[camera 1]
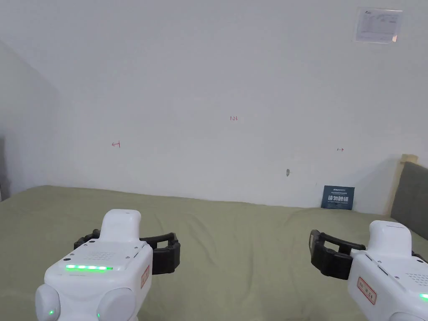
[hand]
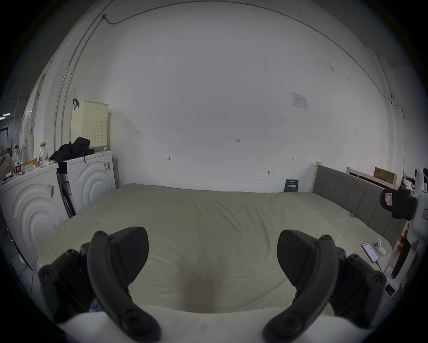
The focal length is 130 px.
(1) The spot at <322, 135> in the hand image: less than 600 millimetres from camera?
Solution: no
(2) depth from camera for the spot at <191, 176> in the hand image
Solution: Around 1175 millimetres.
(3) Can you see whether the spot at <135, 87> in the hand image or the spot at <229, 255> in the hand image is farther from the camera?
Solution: The farther one is the spot at <135, 87> in the hand image.
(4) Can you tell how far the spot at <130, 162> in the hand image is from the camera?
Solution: Approximately 1143 millimetres.
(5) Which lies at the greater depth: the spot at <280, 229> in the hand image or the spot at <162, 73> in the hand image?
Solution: I'd go with the spot at <162, 73> in the hand image.
